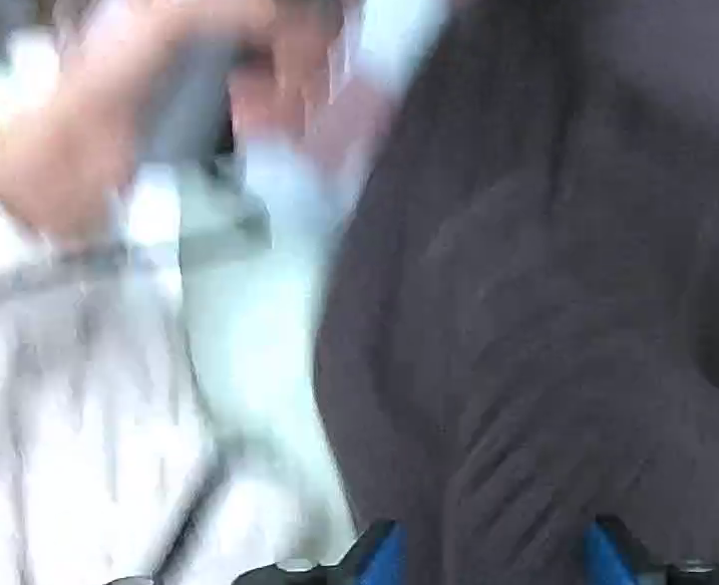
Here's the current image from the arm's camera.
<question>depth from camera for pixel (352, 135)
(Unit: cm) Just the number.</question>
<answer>41</answer>
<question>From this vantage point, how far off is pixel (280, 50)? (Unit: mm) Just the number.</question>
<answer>270</answer>
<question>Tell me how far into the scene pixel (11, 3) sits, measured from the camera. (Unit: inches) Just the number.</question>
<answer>27</answer>
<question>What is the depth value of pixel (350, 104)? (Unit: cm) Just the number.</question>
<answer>42</answer>
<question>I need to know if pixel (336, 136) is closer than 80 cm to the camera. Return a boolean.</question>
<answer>true</answer>
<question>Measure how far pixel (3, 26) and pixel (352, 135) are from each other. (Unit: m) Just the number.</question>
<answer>0.52</answer>
